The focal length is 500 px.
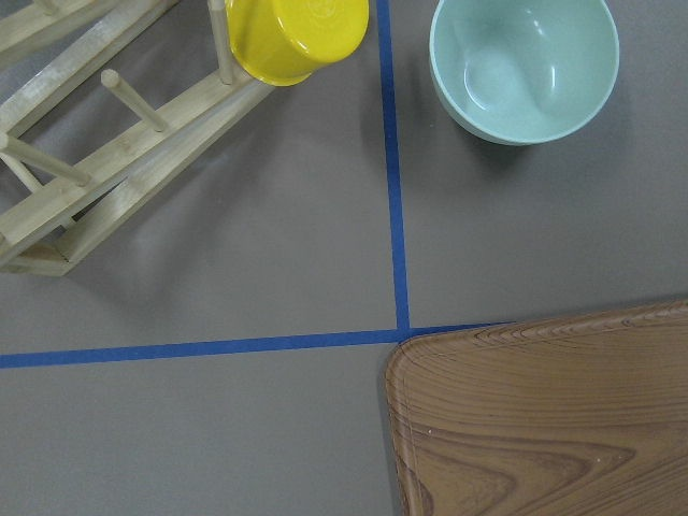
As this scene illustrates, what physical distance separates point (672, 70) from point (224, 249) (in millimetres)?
393

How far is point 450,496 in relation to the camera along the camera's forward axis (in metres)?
0.372

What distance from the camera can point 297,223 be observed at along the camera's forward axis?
0.387 metres

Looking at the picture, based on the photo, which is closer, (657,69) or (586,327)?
(586,327)

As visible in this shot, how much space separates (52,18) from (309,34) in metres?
0.171

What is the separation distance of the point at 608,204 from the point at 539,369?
0.145 metres

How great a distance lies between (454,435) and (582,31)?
1.023 feet

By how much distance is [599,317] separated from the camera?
1.268ft

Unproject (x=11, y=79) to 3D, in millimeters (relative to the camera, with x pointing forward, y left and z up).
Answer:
(380, 255, 139)

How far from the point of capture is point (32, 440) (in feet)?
1.203

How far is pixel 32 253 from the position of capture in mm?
319

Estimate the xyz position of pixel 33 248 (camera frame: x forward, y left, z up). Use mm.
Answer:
(325, 202, 8)

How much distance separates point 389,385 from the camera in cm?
37.4

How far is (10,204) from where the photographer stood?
375 mm

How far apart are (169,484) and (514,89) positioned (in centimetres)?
40.1

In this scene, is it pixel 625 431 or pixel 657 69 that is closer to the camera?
pixel 625 431

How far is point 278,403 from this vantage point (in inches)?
14.87

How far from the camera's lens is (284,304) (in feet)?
1.256

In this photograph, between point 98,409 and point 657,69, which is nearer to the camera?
point 98,409

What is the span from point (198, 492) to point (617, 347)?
336 mm

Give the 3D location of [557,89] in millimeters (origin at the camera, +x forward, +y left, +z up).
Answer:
(382, -163, 131)
